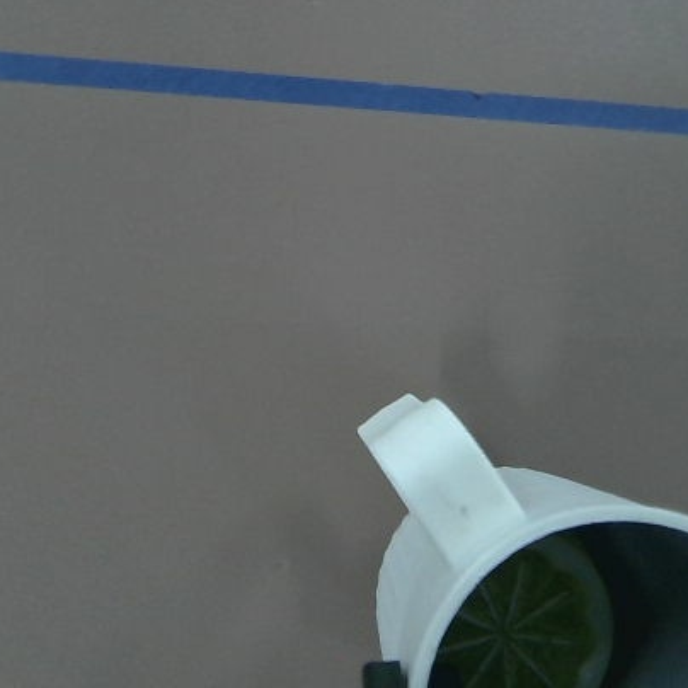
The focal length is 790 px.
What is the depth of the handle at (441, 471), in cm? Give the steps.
Physical size ≈ 2.1 cm
Edge pixels: (404, 500), (477, 445)
Apparent size = √((477 − 404)² + (500 − 445)²) = 91 px
Depth = focal length × physical size / apparent size = 790 × 2.1 / 91 = 18.2 cm
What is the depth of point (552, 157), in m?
0.285
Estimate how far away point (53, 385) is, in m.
0.254
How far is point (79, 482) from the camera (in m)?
0.251
